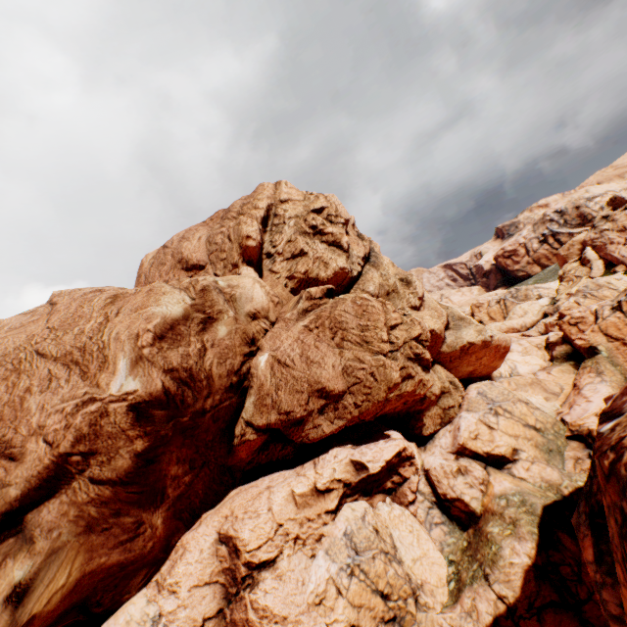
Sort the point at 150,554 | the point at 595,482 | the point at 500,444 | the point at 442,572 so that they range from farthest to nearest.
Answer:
the point at 500,444 > the point at 442,572 > the point at 150,554 > the point at 595,482

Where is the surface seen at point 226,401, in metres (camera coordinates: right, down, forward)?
(-5.10, 5.16, 18.44)

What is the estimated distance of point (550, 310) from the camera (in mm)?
38688

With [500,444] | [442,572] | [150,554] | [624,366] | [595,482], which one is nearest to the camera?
[595,482]

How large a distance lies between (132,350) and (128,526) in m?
8.19

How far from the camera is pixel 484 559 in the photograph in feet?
58.1

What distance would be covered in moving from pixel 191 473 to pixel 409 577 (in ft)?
45.7

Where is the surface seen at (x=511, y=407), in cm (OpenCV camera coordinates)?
(1480, 698, 2339)

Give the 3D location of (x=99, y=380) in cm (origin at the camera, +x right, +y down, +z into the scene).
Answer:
(-912, 286, 1335)

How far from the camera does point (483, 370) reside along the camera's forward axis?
90.5 feet

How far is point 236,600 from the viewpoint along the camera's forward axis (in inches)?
599

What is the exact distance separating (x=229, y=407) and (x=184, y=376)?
13.8 ft

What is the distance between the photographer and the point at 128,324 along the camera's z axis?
48.2ft

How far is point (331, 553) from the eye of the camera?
1711 cm

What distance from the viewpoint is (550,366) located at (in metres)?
30.5

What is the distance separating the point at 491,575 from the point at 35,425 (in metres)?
23.2

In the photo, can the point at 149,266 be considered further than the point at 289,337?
Yes

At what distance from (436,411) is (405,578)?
11663mm

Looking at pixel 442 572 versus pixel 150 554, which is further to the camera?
pixel 442 572

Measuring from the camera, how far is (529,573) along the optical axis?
51.9ft

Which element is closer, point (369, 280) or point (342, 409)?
point (342, 409)

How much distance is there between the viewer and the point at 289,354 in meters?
20.0

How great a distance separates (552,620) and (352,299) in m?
19.1
